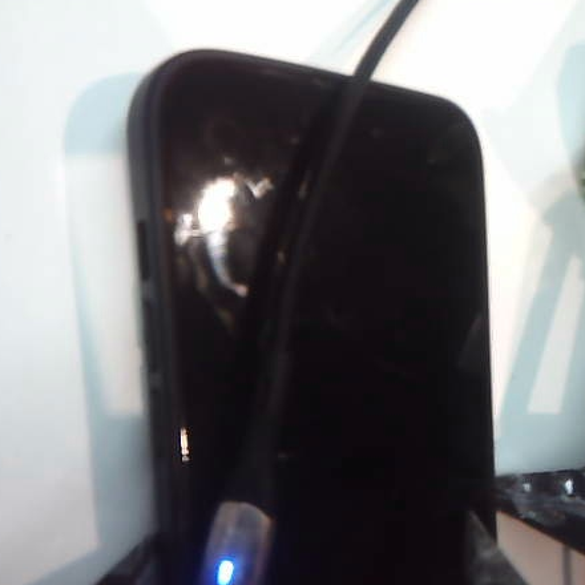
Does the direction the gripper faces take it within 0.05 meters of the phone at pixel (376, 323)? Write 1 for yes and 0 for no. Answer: 1
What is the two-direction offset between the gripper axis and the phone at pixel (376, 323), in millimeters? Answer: 9 millimeters to the right and 20 millimeters up
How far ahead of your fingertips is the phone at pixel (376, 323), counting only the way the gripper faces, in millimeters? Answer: 36 millimeters
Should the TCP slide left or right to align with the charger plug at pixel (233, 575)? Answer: Left
